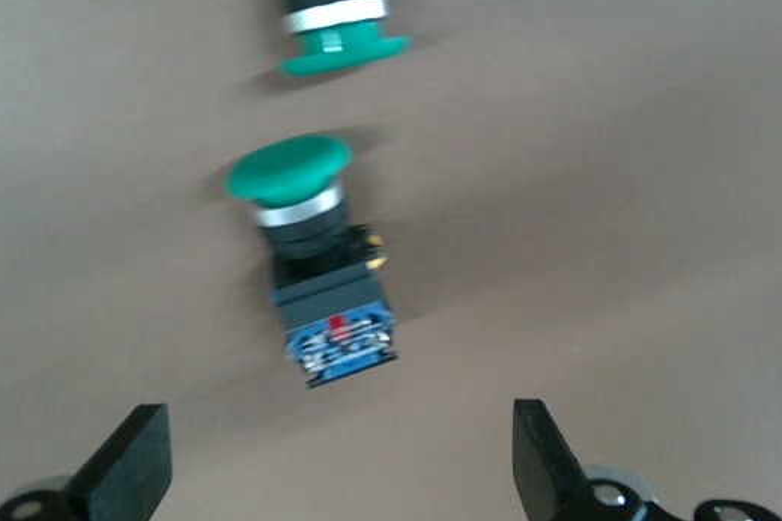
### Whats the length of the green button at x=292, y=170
41 millimeters

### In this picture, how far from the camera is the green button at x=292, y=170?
182 millimeters

